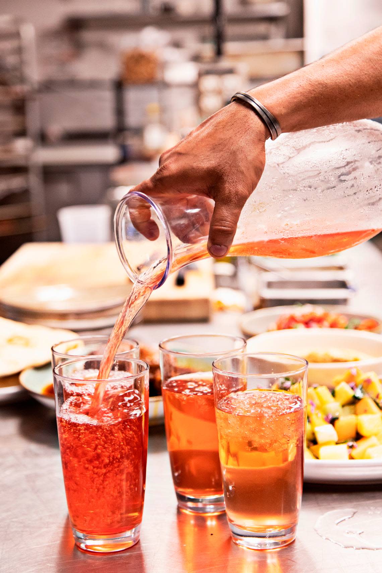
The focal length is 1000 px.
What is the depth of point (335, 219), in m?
0.909
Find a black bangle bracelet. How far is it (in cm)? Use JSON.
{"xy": [260, 113], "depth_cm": 79.4}
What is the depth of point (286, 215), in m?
0.889
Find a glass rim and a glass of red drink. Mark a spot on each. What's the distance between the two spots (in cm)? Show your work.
Glass rim: pixel (120, 242), depth ≈ 87.0 cm
Glass of red drink: pixel (260, 445), depth ≈ 79.2 cm
Difference in the image plane ≈ 20.1 cm
Depth difference = 87.0 − 79.2 = 7.8 cm
Total distance = √(difference in the image plane² + depth difference²) = √(20.1² + 7.8²) = 21.6 cm
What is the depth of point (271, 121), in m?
0.797
